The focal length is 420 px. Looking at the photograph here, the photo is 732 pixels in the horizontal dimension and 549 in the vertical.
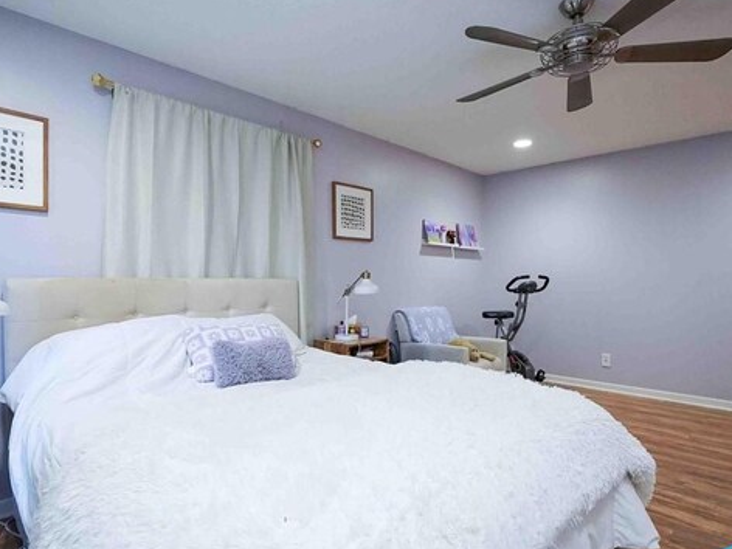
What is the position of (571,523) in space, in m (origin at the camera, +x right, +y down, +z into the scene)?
(0.62, 0.74, 1.21)

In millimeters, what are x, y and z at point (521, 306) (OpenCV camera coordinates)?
(1777, 366, 4708)

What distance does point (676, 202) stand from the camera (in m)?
4.07

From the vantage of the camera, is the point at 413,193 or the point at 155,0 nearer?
the point at 155,0

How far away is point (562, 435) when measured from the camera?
1.37m

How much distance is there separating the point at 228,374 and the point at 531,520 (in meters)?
1.43

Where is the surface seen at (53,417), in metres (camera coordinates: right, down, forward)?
(-1.14, 0.53, 1.53)

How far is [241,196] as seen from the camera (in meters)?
3.00

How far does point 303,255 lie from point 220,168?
847 millimetres

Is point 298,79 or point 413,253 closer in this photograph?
point 298,79

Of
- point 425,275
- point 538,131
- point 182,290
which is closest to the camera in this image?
point 182,290

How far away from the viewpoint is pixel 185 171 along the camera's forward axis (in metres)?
2.71

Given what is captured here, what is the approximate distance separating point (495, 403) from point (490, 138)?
312 centimetres

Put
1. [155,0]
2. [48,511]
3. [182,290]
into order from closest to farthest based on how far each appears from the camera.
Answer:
[48,511] < [155,0] < [182,290]

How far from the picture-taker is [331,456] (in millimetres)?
1095

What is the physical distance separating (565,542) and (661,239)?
3.90 m

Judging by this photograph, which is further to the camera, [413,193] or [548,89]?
[413,193]

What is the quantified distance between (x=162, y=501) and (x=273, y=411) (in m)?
0.59

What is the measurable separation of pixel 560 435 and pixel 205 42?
2.65 m

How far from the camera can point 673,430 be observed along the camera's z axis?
3.23 m

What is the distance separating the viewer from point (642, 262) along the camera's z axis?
425cm

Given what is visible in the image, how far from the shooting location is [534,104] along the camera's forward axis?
323 centimetres

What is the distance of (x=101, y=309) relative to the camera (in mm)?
2276
